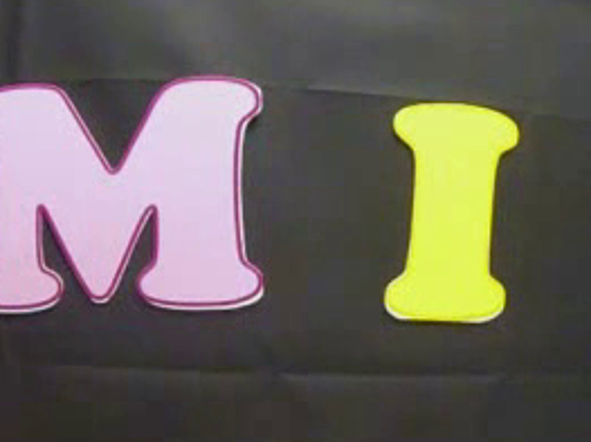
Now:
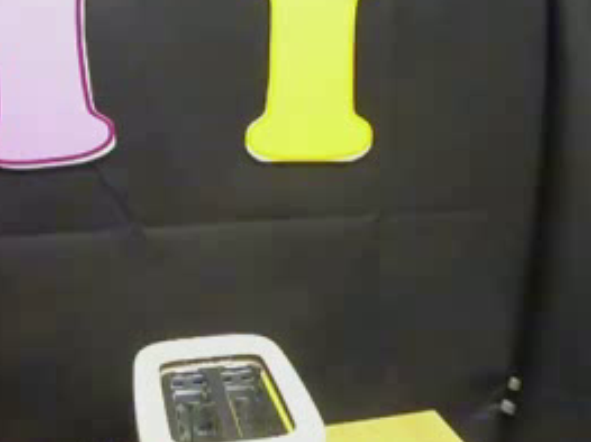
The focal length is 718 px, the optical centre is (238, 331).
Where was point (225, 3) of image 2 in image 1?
[373, 162]
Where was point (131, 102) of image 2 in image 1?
[280, 255]
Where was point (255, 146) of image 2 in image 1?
[393, 304]
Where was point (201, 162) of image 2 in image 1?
[341, 316]
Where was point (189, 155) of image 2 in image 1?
[331, 309]
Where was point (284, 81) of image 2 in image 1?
[424, 242]
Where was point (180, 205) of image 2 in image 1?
[319, 355]
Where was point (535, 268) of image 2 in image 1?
out of view
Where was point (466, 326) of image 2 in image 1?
out of view
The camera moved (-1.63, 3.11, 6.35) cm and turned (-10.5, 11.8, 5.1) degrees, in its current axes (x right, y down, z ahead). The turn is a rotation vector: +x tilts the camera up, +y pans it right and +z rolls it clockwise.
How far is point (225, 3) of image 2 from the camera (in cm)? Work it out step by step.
In image 1: (373, 162)
Lens distortion: too large to triangulate
Depth ≈ 78.2 cm
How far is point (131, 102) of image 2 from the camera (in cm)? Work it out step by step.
In image 1: (280, 255)
Lens distortion: too large to triangulate
Depth ≈ 79.4 cm
